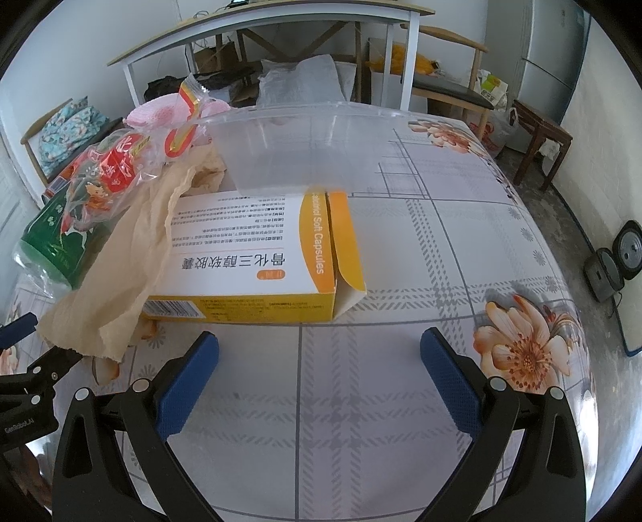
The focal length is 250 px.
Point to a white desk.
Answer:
(267, 16)

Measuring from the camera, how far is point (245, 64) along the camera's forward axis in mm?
1300

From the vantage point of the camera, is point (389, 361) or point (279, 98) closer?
point (389, 361)

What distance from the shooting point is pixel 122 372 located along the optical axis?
10.1 cm

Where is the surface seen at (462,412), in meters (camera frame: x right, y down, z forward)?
(0.049, 0.050, 0.062)

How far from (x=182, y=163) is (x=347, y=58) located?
5.043ft

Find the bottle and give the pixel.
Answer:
(52, 240)

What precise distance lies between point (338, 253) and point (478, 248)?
0.372ft

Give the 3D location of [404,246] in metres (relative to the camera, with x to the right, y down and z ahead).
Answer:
(0.055, -0.012, 0.153)

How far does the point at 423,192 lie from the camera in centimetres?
18.5

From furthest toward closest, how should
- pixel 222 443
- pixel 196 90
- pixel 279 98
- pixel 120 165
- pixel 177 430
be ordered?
1. pixel 279 98
2. pixel 196 90
3. pixel 120 165
4. pixel 222 443
5. pixel 177 430

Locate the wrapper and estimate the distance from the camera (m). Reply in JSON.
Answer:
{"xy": [116, 172], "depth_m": 0.111}

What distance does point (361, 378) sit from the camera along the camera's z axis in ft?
0.35

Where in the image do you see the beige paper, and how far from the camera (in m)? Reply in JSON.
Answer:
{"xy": [120, 281], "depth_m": 0.090}

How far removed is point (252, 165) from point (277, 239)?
0.04 m

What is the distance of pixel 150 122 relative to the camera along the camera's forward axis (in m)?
0.15

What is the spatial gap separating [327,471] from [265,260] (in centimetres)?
10.0

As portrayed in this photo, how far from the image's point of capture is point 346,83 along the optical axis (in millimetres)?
1083

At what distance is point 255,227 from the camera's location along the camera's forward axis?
0.382 ft

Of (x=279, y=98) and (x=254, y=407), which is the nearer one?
(x=254, y=407)

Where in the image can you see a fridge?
(557,60)

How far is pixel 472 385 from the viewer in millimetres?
63

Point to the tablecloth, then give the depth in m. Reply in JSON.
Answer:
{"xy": [401, 361], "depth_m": 0.111}
